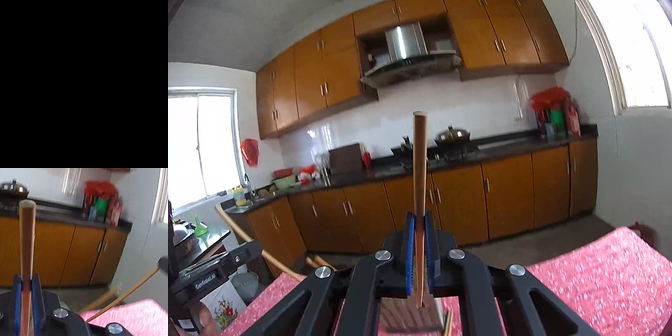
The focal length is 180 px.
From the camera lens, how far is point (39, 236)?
1489 mm

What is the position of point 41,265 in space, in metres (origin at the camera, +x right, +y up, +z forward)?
(-0.393, -0.129, 1.620)

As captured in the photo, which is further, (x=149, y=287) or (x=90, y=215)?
(x=90, y=215)

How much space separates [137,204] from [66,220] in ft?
3.02

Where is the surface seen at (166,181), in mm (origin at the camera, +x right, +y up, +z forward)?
(963, 709, 1698)

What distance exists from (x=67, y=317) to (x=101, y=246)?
6.044 ft

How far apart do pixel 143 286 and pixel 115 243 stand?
576 millimetres

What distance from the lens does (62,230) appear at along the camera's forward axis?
62.26 inches

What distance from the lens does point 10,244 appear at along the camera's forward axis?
4.507 feet

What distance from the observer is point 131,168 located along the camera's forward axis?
2011 mm

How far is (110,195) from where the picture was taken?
2.08 m

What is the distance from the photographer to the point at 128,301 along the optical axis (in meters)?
2.04

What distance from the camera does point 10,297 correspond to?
0.277ft

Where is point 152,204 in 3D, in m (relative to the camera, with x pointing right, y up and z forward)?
(0.782, 0.482, 1.787)

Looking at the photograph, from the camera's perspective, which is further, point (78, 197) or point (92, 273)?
point (78, 197)

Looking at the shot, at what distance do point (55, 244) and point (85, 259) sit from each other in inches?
16.19

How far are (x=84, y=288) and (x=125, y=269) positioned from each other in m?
0.54

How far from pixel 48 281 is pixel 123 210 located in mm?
1239

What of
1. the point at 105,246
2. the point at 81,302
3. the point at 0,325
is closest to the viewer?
the point at 0,325

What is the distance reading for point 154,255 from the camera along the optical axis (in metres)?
1.77

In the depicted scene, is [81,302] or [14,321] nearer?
[14,321]

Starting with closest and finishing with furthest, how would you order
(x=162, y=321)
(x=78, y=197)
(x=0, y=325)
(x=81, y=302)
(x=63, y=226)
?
(x=0, y=325)
(x=162, y=321)
(x=63, y=226)
(x=81, y=302)
(x=78, y=197)

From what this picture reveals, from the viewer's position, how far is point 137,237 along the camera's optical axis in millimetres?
1962
